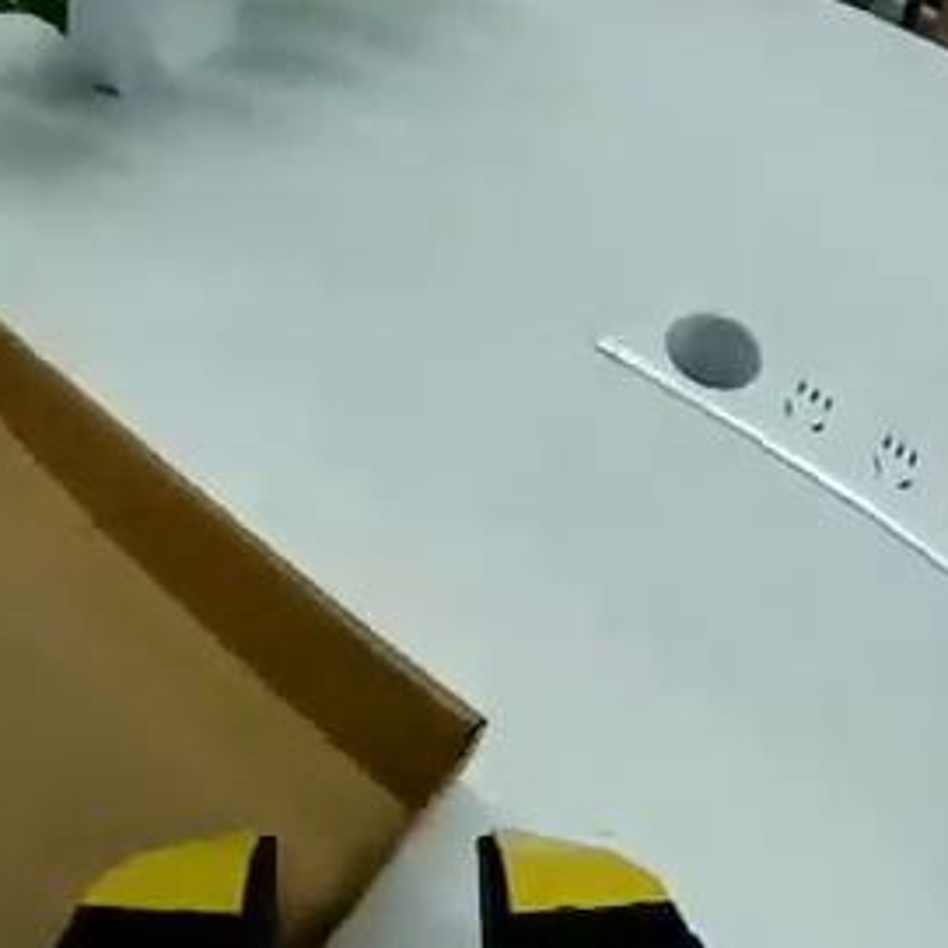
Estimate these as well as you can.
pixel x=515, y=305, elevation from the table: 0.0 inches
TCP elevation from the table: 2.9 inches
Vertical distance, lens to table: 8.3 inches
